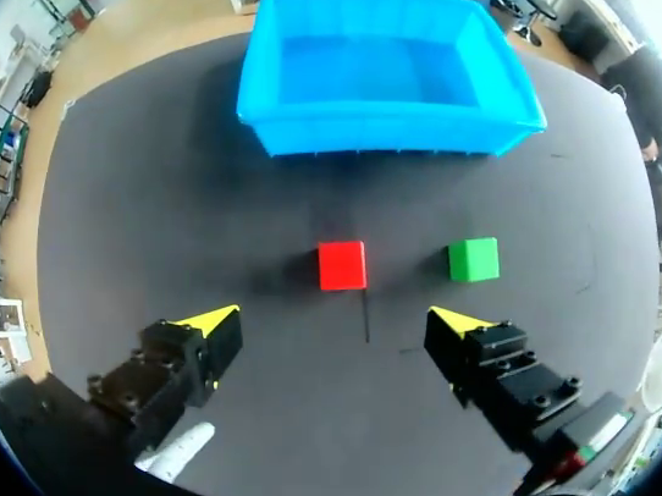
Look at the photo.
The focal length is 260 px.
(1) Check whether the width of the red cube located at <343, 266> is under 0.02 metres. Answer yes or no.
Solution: no
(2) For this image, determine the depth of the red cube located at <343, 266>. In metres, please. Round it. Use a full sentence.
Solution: In camera coordinates, the red cube located at <343, 266> has a depth of 0.16 metres.
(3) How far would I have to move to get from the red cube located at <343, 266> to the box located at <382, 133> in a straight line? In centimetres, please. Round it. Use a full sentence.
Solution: The distance of the red cube located at <343, 266> from the box located at <382, 133> is about 10 centimetres.
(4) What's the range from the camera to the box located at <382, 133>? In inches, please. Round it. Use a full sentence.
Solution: In this image, the depth of the box located at <382, 133> is roughly 7 inches.
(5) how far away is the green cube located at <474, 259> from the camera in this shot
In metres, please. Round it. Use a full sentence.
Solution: In camera coordinates, the green cube located at <474, 259> has a depth of 0.16 metres.
